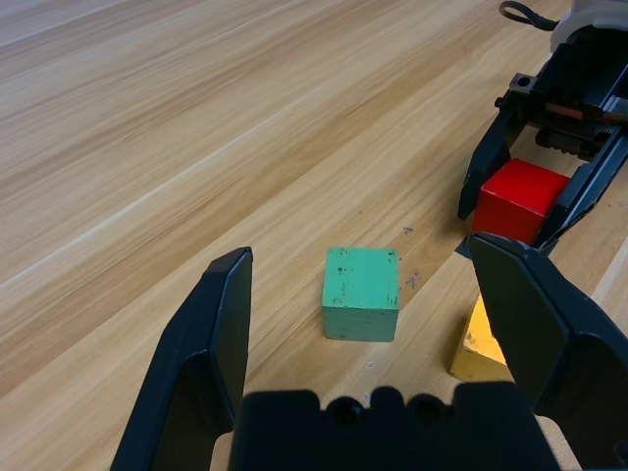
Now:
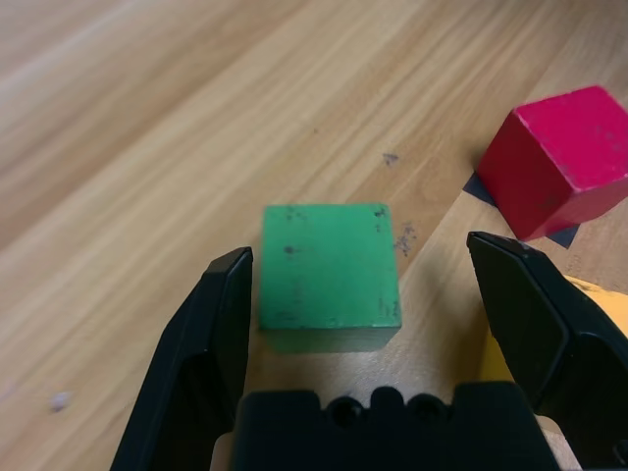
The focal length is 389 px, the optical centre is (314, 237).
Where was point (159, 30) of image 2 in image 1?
[266, 150]
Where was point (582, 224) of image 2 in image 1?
hidden
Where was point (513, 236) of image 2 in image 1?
hidden
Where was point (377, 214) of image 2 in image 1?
[390, 254]
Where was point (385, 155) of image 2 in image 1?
[404, 228]
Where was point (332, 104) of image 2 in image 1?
[371, 196]
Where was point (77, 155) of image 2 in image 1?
[216, 220]
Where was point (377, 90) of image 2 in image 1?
[402, 188]
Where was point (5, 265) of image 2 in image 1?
[175, 278]
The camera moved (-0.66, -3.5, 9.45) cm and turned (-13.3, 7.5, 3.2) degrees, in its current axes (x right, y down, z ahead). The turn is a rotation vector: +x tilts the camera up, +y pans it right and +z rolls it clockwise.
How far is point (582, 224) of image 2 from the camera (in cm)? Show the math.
Same point in image 1: hidden, so can't triangulate
Depth ~ 16.4 cm
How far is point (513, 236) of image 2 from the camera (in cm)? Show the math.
Same point in image 1: hidden, so can't triangulate
Depth ~ 16.3 cm
